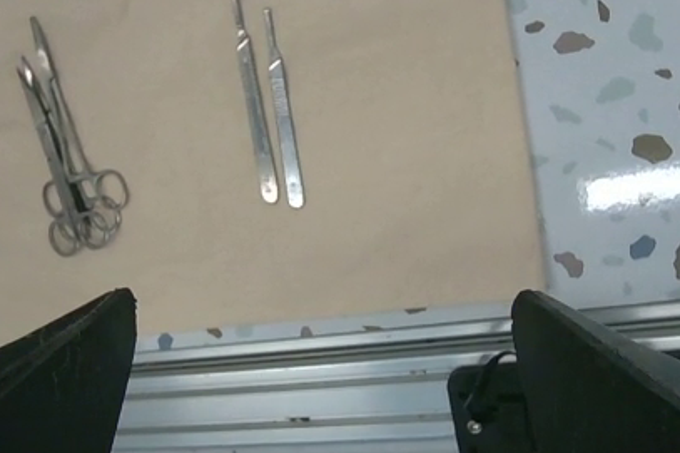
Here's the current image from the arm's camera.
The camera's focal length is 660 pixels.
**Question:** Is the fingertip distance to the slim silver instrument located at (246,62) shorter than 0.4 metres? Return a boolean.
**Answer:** true

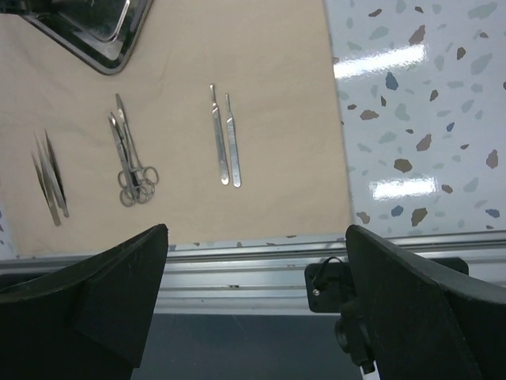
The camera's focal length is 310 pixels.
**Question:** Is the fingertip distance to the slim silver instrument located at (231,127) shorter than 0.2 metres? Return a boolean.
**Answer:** false

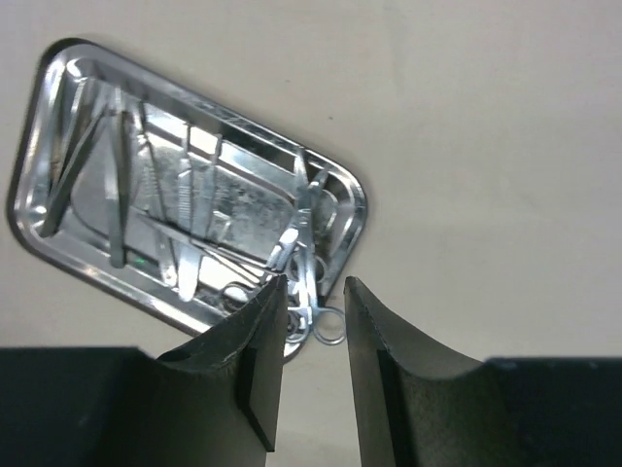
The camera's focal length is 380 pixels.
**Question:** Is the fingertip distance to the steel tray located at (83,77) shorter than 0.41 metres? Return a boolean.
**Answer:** true

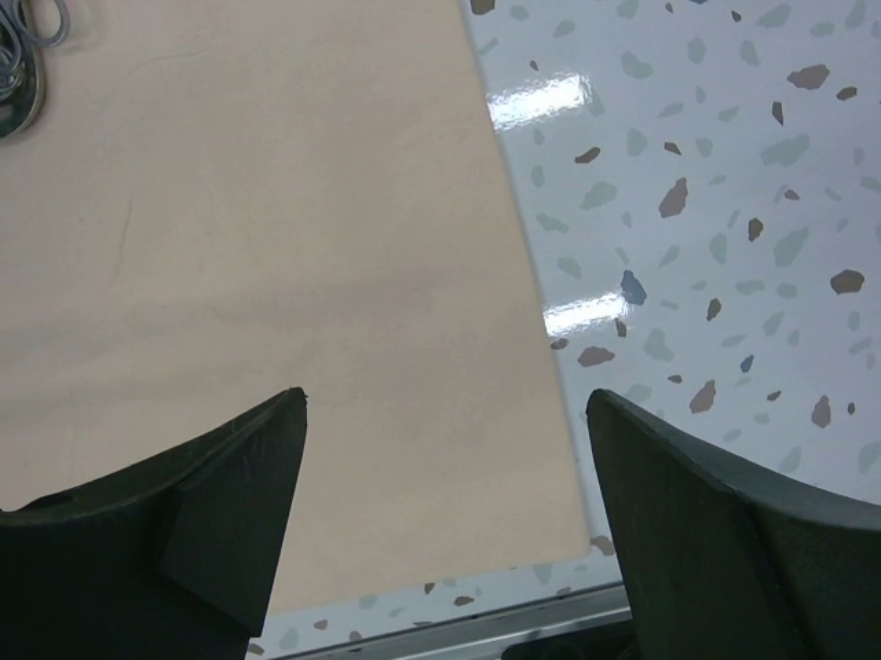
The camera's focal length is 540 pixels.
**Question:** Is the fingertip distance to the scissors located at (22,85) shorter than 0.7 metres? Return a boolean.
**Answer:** true

